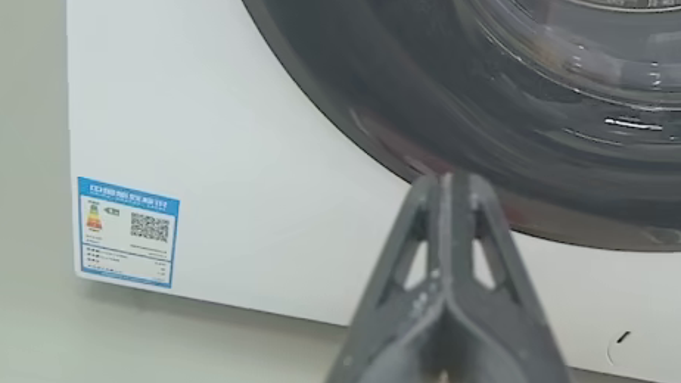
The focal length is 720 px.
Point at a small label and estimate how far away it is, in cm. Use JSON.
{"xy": [126, 217], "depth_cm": 50.0}
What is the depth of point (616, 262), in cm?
51.8
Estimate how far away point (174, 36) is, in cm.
39.6
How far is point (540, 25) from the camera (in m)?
0.40
